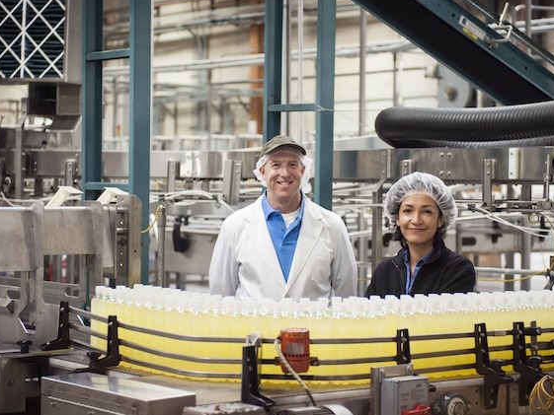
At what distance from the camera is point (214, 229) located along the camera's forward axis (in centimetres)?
680

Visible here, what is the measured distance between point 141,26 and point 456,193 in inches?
124

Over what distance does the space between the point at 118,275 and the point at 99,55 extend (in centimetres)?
161

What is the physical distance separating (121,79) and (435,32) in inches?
306

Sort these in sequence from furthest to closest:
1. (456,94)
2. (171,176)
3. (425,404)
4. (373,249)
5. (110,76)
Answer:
(110,76), (456,94), (171,176), (373,249), (425,404)

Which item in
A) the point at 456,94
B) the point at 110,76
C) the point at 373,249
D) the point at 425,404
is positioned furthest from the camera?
the point at 110,76

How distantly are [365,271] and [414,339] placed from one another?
568cm

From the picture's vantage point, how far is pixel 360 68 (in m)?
6.03

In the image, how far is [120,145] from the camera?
389 inches

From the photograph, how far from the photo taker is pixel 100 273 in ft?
8.24

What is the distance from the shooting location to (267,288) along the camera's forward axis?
3.04 meters

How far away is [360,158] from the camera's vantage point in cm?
441

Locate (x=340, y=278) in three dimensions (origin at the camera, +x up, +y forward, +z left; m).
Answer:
(-0.23, 3.17, -0.20)

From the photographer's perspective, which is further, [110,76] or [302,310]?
[110,76]

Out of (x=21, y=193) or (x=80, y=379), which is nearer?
(x=80, y=379)

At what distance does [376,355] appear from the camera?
6.72 ft

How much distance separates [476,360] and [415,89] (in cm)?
921

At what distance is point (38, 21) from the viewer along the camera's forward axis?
4.97 m

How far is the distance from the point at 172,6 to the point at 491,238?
7.75 m

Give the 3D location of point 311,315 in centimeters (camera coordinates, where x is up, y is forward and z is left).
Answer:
(-22, 203, -7)

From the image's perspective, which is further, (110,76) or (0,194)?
(110,76)

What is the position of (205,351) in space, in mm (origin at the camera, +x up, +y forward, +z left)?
(-303, 2071, 149)

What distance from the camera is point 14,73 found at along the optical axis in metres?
5.02
